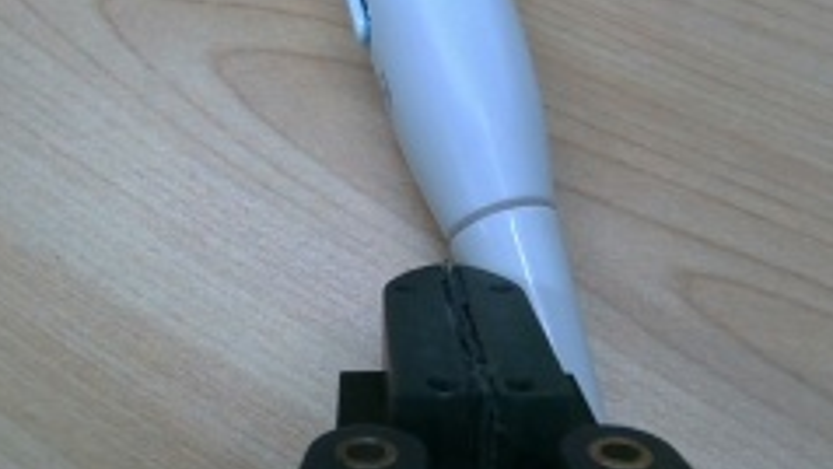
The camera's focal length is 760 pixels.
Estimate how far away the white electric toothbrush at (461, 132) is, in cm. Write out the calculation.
True size ~ 2.3 cm
Opposite edges: (402, 153), (542, 106)
Size in the image = sqrt((542 - 402)**2 + (153 - 106)**2) = 148 px
Depth = focal length * true size / size in the image = 760 * 2.3 / 148 = 11.8 cm
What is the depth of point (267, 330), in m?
0.12
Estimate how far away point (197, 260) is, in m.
0.13
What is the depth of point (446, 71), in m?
0.12
